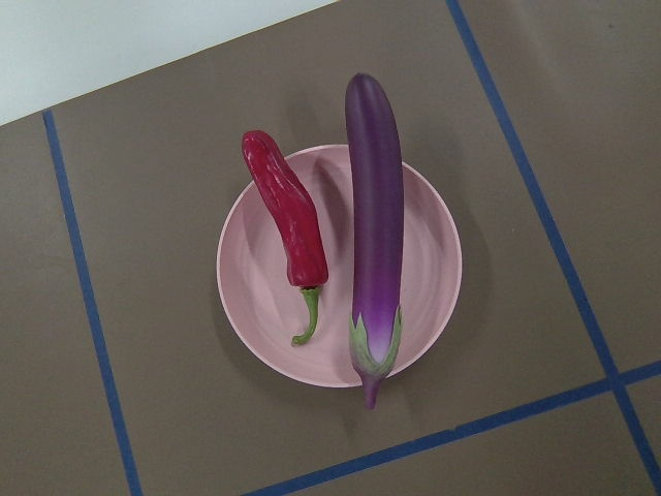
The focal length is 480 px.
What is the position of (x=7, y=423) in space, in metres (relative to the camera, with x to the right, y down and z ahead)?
(-0.291, 0.156, 0.429)

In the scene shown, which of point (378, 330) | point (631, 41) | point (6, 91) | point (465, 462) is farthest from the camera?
point (6, 91)

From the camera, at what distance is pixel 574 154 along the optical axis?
41.1 cm

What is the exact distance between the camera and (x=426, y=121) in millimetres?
431

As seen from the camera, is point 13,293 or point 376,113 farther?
point 13,293

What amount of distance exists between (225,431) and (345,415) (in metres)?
0.103

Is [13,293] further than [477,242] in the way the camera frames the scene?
Yes

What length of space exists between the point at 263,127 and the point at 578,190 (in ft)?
0.930

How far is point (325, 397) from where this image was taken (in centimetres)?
40.2

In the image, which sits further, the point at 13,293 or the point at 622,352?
the point at 13,293

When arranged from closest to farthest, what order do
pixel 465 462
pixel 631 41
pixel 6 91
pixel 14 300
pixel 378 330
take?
pixel 378 330 → pixel 465 462 → pixel 631 41 → pixel 14 300 → pixel 6 91

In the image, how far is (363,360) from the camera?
350mm

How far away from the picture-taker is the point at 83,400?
16.73 inches

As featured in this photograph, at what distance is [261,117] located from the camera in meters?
0.451

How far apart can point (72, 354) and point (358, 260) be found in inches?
10.92

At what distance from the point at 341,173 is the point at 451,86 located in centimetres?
12.9

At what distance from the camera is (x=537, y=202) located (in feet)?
1.339

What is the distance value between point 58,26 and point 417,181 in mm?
520

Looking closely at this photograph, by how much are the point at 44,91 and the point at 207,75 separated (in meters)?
0.267

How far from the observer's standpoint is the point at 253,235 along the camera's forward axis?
41.9 cm

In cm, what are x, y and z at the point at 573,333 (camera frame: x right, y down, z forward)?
(19.7, 6.7, 38.8)

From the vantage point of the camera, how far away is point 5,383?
0.435 meters

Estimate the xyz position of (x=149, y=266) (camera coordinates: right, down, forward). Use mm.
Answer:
(-166, 15, 440)
